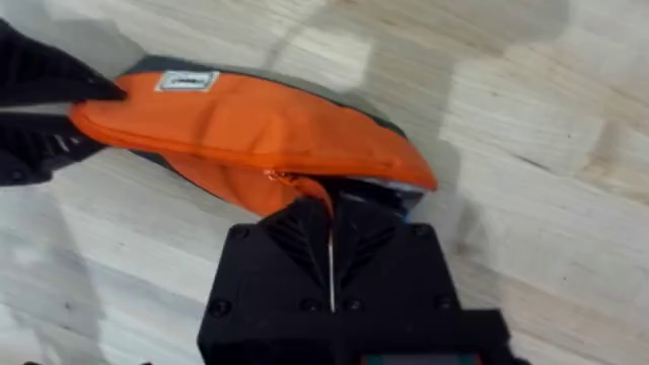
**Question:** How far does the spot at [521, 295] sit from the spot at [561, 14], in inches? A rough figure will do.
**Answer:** 8 inches

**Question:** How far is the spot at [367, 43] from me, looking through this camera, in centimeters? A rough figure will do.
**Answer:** 26 centimeters

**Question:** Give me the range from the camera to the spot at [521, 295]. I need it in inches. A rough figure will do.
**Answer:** 12 inches

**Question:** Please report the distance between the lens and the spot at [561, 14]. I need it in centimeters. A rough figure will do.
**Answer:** 24 centimeters

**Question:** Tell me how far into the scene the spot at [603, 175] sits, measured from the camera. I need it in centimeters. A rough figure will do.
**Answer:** 27 centimeters

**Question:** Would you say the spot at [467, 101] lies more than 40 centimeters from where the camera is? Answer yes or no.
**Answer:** no

